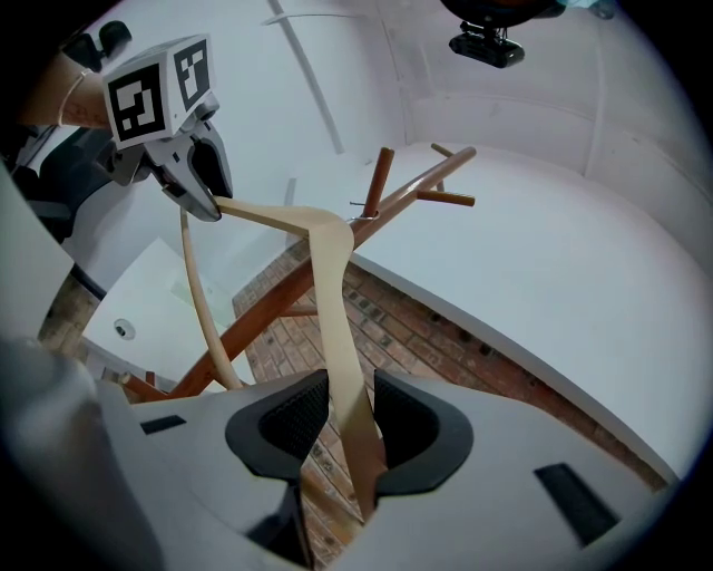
Prompt: Where along the depth axis is pixel (x=266, y=232), counting from the camera, in centimeters? No need to be exact. Answer in JSON.
Response: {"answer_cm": 103}

Prompt: Which one is closer to the lens, pixel (x=246, y=172) or pixel (x=432, y=307), in this image? Answer in JSON.
Response: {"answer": "pixel (x=432, y=307)"}

Prompt: Compute the depth of pixel (x=431, y=366) in camera coordinates. Give it in centimeters. No need to be exact. Answer in JSON.
Response: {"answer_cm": 44}

Prompt: Give the depth of pixel (x=416, y=151) relative to the camera. Give it in centimeters. No need to be exact. Answer in JSON.
Response: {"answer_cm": 127}

Prompt: distance camera pixel (x=403, y=345)
Give it in centimeters. No need to be exact. Answer in JSON.
Response: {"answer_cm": 51}

Prompt: Tell me the distance from the viewpoint to pixel (x=442, y=308). Give it in centimeters. No need to be exact. Answer in JSON.
Response: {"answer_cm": 45}

